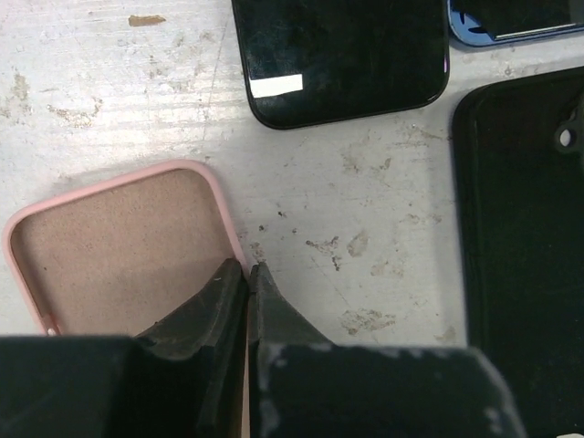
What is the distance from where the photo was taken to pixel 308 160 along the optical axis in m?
0.149

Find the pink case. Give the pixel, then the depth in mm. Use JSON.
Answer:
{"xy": [119, 252], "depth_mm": 147}

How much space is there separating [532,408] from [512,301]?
0.051 m

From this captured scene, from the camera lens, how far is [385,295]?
16.2 centimetres

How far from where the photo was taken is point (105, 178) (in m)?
0.142

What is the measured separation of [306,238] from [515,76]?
9.7 cm

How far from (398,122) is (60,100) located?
123 mm

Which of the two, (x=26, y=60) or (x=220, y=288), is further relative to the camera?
(x=26, y=60)

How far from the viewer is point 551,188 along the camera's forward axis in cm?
15.7

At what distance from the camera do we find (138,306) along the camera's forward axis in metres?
0.153

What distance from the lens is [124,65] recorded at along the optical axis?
13.5 centimetres

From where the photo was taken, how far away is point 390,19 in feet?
0.449

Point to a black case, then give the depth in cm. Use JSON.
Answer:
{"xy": [557, 255], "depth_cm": 16.2}

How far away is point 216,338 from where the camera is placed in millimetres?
77

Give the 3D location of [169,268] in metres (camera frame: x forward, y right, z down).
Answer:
(0.151, -0.048, 0.019)

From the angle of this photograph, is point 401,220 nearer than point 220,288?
No

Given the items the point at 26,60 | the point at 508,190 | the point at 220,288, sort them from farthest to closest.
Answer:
1. the point at 508,190
2. the point at 26,60
3. the point at 220,288

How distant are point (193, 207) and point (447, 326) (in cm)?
11.4

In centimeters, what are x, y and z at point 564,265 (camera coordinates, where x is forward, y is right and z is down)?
(16.3, 10.7, 1.9)

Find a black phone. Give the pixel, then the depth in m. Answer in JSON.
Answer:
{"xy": [341, 59], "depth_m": 0.138}
